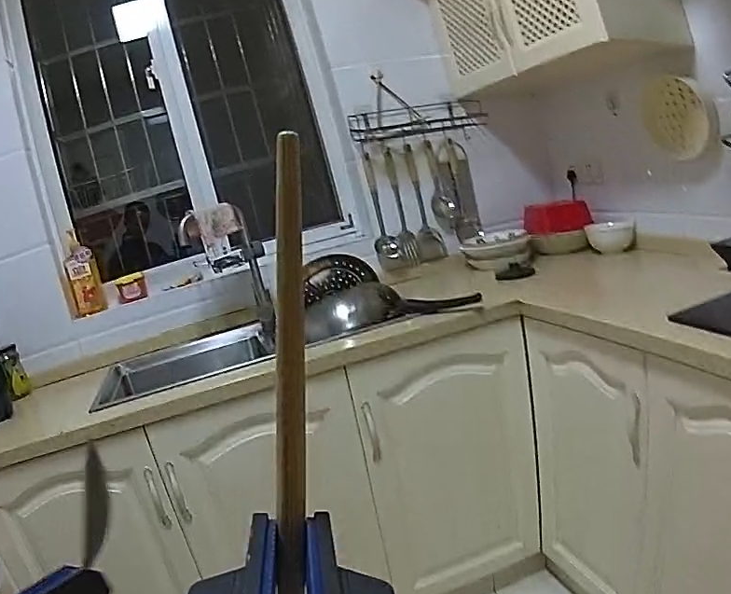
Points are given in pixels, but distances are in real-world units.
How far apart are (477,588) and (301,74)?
1604mm

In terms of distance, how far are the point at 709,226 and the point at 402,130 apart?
94.3 cm

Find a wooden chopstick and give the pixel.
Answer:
(288, 333)

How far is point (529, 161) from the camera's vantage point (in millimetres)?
1903

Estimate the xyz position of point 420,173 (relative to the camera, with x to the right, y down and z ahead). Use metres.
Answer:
(0.176, -0.390, 1.792)

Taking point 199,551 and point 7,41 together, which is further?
point 7,41

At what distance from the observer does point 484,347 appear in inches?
50.19

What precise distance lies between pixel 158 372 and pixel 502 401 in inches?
32.99

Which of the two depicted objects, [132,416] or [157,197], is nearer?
[132,416]

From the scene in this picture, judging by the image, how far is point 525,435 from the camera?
4.413ft

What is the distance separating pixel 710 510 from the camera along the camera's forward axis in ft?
2.61

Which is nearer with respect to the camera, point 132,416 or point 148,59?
point 132,416

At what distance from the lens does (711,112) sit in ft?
3.89

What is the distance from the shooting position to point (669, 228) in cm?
146.4

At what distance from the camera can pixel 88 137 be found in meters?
1.56

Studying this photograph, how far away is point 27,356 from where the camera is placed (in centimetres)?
146.6

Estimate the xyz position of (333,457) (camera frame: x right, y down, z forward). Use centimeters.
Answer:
(-6.6, 34.0, 119.3)

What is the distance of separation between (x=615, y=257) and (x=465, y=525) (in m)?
0.84
